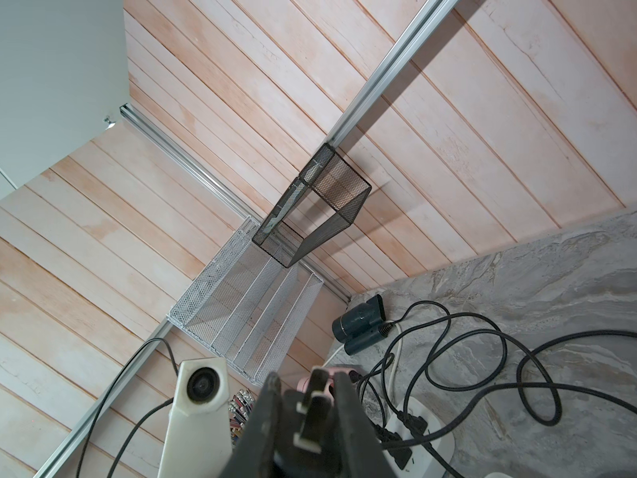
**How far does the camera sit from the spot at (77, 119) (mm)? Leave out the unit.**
688

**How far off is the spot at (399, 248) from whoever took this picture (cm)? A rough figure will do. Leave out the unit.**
71

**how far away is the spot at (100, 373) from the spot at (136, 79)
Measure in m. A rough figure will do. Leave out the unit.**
0.74

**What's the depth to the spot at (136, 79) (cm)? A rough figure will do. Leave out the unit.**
75

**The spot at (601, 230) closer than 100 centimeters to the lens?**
yes

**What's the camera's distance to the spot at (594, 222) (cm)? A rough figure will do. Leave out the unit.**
42

